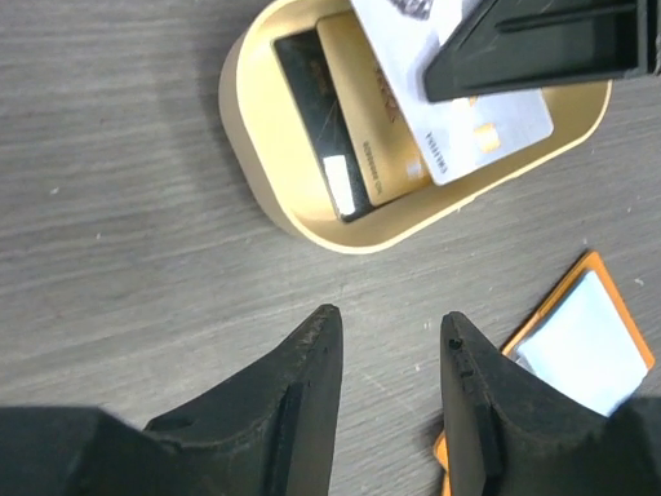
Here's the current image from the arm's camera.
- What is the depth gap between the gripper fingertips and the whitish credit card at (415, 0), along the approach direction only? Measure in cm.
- That'd be 11.8cm.
